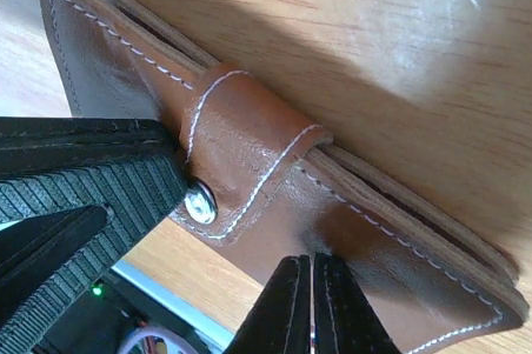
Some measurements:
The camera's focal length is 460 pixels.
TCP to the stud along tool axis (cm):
1
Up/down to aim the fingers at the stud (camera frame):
up
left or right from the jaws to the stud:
left
